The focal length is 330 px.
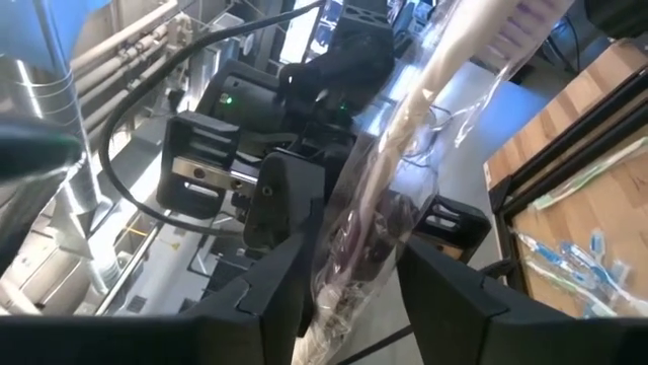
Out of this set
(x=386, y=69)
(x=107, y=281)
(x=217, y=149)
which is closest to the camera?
(x=217, y=149)

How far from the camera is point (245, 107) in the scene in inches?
9.27

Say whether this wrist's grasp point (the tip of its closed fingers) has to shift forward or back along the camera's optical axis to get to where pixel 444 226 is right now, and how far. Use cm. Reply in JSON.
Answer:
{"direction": "forward", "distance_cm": 8.0}

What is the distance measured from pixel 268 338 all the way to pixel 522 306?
4.8 cm

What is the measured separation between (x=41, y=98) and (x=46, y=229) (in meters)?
1.859

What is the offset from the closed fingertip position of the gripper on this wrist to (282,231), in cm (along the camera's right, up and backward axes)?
(-3.2, -0.4, -5.7)

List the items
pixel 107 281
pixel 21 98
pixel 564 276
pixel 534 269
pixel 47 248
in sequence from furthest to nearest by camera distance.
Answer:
pixel 107 281, pixel 47 248, pixel 21 98, pixel 534 269, pixel 564 276

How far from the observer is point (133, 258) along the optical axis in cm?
398.1

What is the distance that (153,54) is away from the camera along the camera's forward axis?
343.2cm

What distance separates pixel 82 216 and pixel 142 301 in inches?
60.94

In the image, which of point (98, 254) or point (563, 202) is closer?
point (563, 202)

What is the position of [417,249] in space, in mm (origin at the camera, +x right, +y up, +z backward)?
(25, -18, -91)

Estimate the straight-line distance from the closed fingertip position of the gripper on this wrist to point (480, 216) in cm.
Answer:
11.0

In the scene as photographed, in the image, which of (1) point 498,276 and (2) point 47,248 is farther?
(2) point 47,248

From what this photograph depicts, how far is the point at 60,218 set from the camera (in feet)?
9.539

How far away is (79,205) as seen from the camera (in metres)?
2.767

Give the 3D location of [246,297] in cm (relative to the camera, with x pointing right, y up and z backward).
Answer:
(-1.5, -2.1, -6.3)

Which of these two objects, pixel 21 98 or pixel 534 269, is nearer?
pixel 534 269

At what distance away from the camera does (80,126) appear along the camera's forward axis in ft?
7.190

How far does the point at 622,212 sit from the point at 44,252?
14.175 feet

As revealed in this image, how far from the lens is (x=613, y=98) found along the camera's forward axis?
1.595ft

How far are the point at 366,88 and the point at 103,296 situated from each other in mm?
4656

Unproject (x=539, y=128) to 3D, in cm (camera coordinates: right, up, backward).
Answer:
(42.0, 11.3, -64.2)

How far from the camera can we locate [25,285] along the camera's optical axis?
3.147m

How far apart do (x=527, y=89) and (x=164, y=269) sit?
4.275 m

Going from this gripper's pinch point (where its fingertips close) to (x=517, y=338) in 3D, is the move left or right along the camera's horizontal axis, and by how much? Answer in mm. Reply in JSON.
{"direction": "right", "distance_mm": 20}

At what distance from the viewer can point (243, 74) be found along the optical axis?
247 mm
